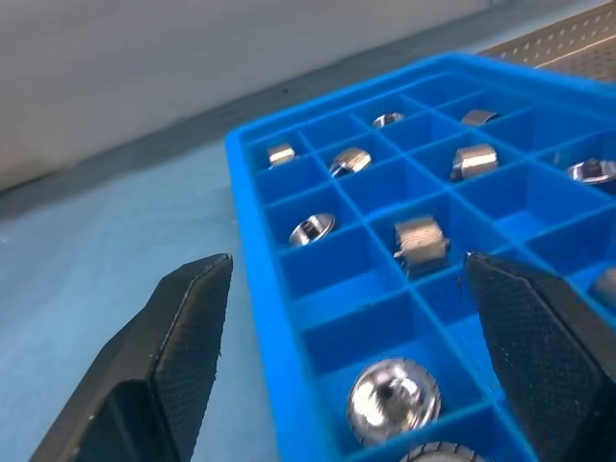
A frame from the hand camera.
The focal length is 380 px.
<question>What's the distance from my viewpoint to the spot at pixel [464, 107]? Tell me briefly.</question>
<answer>About 31.1 cm.</answer>
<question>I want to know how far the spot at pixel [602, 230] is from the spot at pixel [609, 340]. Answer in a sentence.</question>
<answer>That's roughly 15.0 cm.</answer>
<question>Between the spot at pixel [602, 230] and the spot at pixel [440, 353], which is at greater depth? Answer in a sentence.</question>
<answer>The more distant is the spot at pixel [602, 230].</answer>
